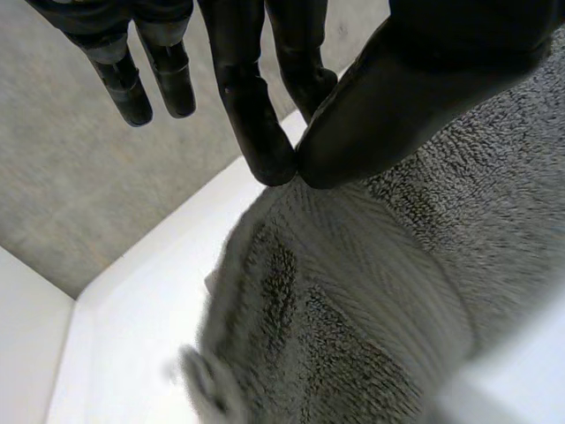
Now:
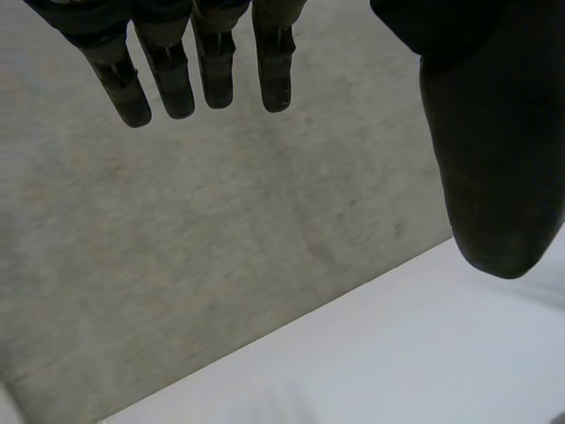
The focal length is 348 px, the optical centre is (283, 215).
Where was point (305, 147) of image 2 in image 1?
out of view
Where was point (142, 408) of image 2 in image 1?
[147, 240]
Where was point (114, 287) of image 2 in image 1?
[78, 137]
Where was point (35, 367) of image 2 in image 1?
[31, 228]
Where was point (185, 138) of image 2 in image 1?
out of view
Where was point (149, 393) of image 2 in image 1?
[148, 230]
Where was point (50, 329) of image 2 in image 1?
[30, 190]
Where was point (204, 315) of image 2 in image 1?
[177, 149]
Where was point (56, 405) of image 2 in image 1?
[66, 257]
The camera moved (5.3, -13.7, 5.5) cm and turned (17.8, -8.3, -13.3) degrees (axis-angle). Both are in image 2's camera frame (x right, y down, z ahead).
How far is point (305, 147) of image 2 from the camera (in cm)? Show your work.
Same point in image 1: out of view, so can't triangulate
Estimated depth ≈ 68.5 cm
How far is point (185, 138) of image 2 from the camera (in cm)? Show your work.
Same point in image 1: out of view, so can't triangulate
Estimated depth ≈ 63.2 cm
